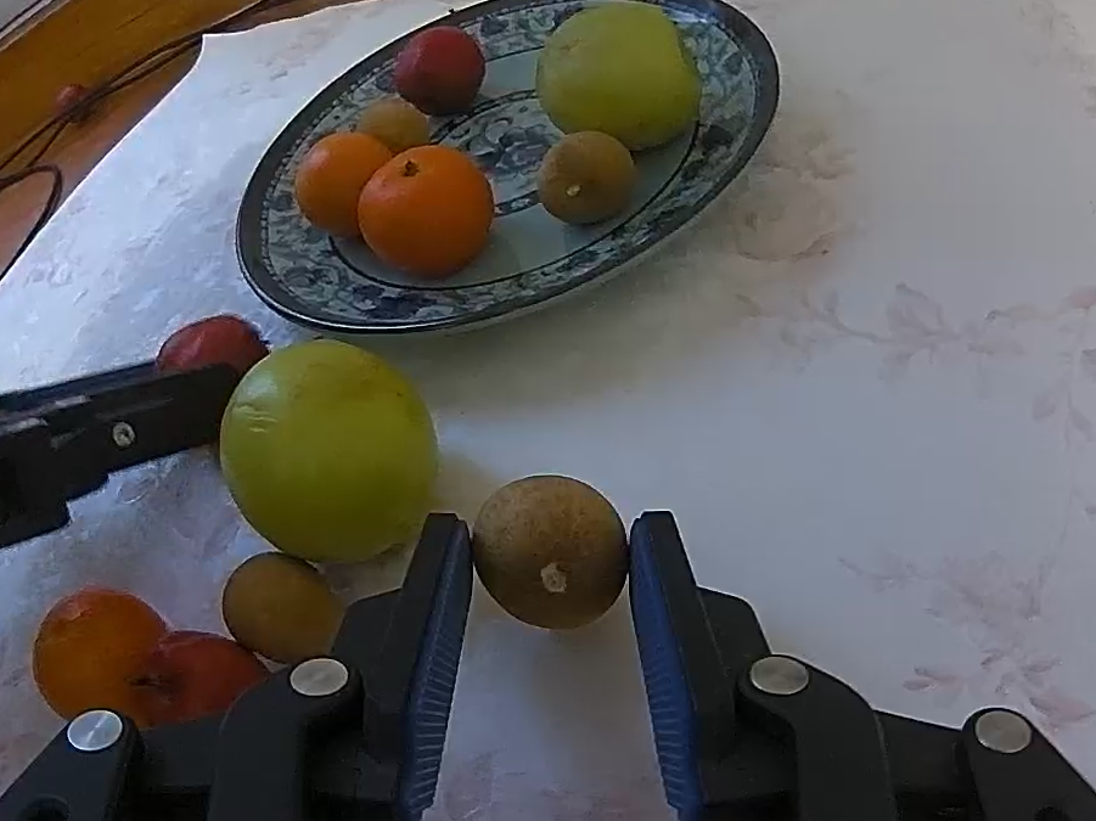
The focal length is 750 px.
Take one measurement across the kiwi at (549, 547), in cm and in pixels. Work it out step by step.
Actual size ≈ 2.5 cm
Edges: (549, 476), (549, 628)
Size in the image = 628 - 476 = 152 px
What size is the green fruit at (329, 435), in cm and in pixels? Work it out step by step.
Actual size ≈ 4.3 cm
Edges: (329, 341), (329, 560)
Size in the image = 560 - 341 = 219 px
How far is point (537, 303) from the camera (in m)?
0.17
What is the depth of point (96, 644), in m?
0.13
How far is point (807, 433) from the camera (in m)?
0.15
